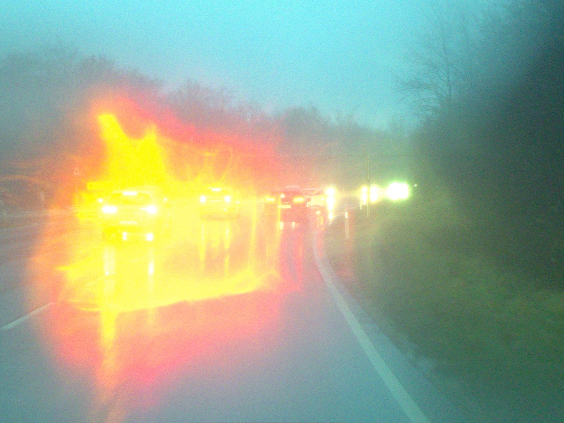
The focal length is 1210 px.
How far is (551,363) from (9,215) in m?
43.7

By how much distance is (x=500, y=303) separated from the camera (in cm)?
1696

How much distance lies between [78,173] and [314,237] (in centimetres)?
3109

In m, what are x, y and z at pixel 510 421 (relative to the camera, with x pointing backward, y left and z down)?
(-8.94, -1.69, 1.54)

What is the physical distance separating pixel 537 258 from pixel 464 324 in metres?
12.0

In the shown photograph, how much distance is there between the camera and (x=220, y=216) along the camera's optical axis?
59508mm

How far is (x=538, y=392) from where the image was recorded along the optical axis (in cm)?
982

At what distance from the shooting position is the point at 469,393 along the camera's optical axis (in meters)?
10.1

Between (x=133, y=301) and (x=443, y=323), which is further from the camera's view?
(x=133, y=301)

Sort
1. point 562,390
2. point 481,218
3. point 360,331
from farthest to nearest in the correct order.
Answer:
1. point 481,218
2. point 360,331
3. point 562,390

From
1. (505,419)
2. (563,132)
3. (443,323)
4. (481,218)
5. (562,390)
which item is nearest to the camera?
(505,419)

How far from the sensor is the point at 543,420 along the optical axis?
8.87m

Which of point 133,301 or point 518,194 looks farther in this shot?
point 133,301

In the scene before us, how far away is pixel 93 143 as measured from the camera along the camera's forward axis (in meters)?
74.6

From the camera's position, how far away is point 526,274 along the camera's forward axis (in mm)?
23891

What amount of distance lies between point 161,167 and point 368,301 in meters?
57.3

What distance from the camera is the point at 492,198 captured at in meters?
35.1

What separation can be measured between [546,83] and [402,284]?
31.6ft

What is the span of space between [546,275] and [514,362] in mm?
14324

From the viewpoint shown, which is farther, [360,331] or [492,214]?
[492,214]

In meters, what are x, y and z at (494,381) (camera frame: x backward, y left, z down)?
(-10.46, -1.84, 1.46)

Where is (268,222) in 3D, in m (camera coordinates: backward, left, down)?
(-47.17, 0.54, 0.42)

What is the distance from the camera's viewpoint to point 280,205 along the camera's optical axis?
4725 centimetres
